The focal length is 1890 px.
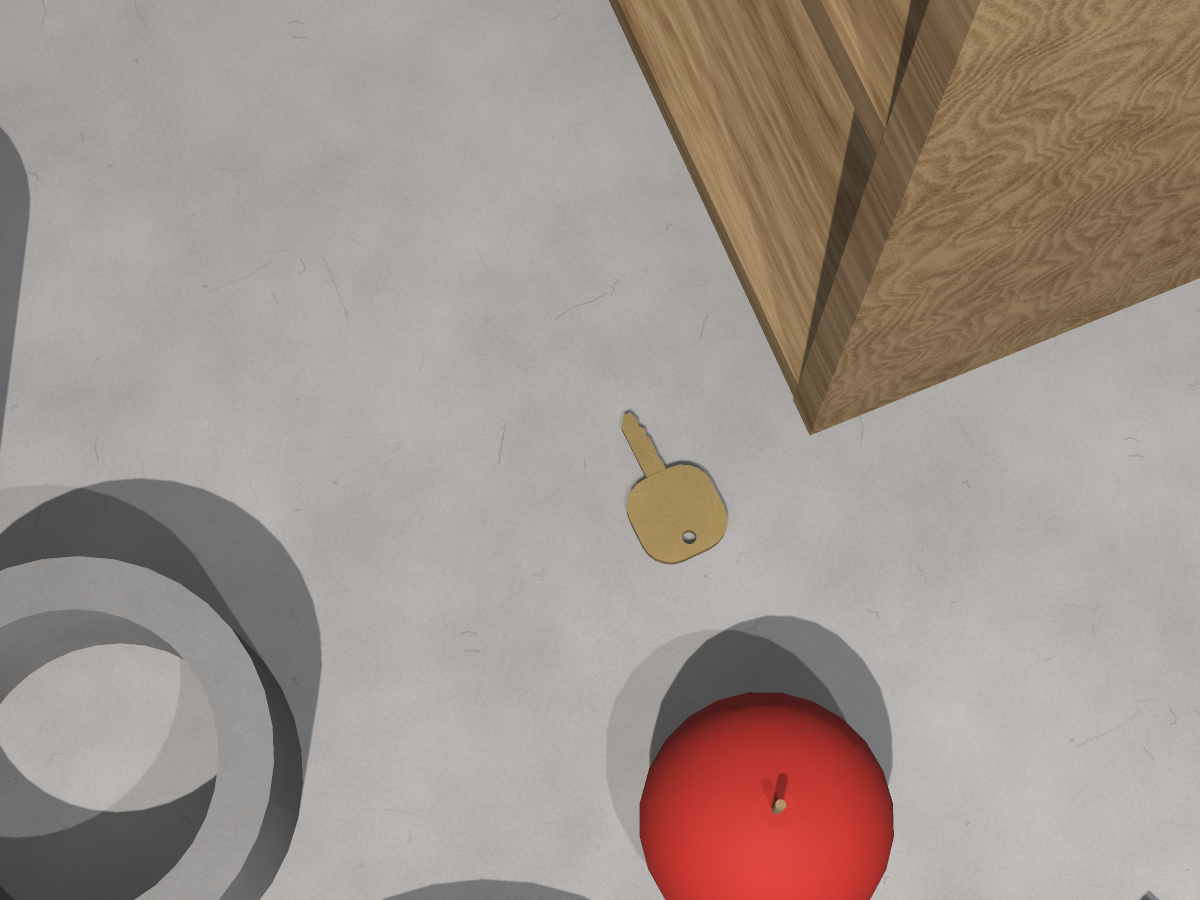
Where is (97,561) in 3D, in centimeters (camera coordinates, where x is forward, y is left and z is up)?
(47.3, 12.6, -2.8)

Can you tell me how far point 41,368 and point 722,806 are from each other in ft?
0.769

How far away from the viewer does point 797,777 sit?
449 mm

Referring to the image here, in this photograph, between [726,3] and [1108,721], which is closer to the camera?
[1108,721]

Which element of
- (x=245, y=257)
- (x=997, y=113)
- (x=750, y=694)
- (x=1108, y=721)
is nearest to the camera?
(x=997, y=113)

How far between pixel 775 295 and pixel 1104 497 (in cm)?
10.8

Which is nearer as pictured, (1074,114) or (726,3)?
(1074,114)

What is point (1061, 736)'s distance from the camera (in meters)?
0.510

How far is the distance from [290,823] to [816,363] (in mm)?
183

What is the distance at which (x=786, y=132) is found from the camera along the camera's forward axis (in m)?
0.546

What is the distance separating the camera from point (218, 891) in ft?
1.479

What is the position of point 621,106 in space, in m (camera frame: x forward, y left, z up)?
(0.561, -0.006, 0.102)

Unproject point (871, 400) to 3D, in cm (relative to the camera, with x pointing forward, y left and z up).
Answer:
(52.3, -7.5, 1.4)

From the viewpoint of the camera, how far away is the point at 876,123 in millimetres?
373

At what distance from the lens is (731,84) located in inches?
21.66

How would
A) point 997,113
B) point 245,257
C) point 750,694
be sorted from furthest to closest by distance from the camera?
point 245,257 > point 750,694 > point 997,113

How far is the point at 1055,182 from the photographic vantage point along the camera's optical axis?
404mm

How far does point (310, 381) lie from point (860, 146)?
6.76 inches

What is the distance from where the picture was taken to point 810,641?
51.7cm

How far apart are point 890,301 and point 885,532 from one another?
10.5 centimetres

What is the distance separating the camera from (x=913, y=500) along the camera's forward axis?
52.8cm

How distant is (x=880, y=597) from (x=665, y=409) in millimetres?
80
